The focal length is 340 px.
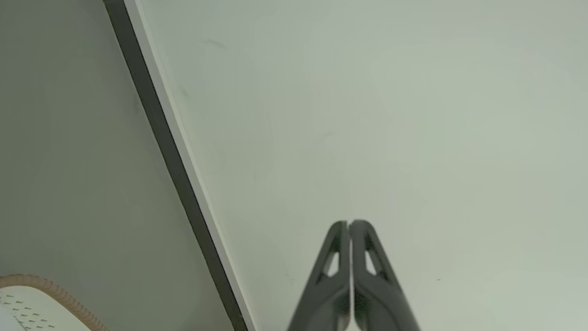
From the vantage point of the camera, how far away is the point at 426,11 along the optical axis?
0.591 meters

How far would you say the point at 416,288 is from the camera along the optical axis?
805 millimetres

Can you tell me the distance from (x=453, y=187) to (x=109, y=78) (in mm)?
713

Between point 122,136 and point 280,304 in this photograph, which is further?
point 280,304

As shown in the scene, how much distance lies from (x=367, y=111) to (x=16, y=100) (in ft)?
1.813

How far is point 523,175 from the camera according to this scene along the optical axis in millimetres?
647

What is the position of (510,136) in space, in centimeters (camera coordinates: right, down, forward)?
(42.8, -6.0, 62.8)

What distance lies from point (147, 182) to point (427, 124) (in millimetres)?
587

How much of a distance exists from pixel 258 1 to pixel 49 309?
56.1 cm

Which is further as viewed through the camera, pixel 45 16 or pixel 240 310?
pixel 240 310

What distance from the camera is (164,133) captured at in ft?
2.573

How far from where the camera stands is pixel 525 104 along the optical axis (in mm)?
601

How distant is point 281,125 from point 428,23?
13.28 inches

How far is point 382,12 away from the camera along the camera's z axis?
608 millimetres

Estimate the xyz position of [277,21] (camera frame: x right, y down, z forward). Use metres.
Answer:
(-0.027, -0.259, 0.653)

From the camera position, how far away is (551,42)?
1.828 ft

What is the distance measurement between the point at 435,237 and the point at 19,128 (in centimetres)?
77.4

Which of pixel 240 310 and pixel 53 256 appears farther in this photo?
pixel 240 310

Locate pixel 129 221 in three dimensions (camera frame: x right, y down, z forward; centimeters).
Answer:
(-31.4, 11.1, 68.9)

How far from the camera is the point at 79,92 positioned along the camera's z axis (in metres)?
0.628

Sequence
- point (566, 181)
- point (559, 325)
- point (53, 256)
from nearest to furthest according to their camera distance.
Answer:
1. point (53, 256)
2. point (566, 181)
3. point (559, 325)

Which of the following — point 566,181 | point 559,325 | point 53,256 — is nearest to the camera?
point 53,256

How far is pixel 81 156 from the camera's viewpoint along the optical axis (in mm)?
610
